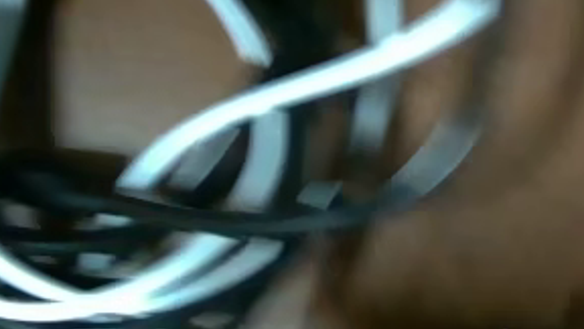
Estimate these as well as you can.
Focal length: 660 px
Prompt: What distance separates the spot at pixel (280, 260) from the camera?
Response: Maybe 5.4in.

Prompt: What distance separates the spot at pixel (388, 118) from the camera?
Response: Maybe 5.4in.

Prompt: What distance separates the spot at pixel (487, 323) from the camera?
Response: Maybe 5.2in.

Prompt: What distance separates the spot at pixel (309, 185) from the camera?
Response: Maybe 5.5in.

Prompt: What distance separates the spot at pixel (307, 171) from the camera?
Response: Maybe 5.5in.

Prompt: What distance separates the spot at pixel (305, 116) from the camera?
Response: Maybe 5.5in.

